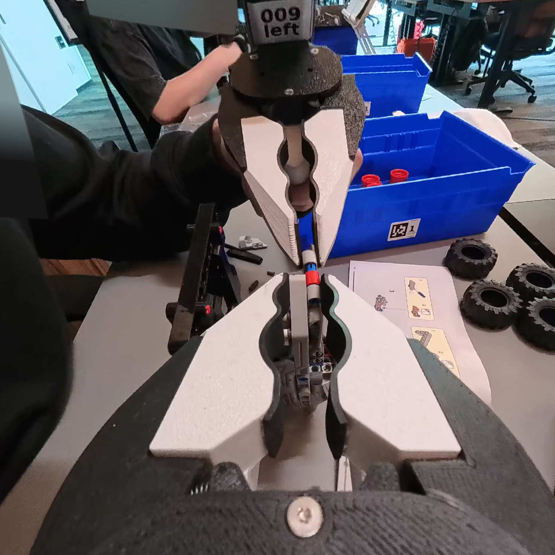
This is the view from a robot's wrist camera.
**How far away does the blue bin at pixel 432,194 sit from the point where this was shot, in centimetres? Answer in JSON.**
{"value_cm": 35.9}

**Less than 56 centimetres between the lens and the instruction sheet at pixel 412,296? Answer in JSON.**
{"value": true}

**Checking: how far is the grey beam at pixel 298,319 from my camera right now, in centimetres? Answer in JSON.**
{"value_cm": 13.8}

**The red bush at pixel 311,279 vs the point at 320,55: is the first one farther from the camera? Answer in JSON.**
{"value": false}

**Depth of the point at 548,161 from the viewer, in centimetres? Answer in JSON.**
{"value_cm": 205.2}

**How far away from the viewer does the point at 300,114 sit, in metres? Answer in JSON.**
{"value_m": 0.211}

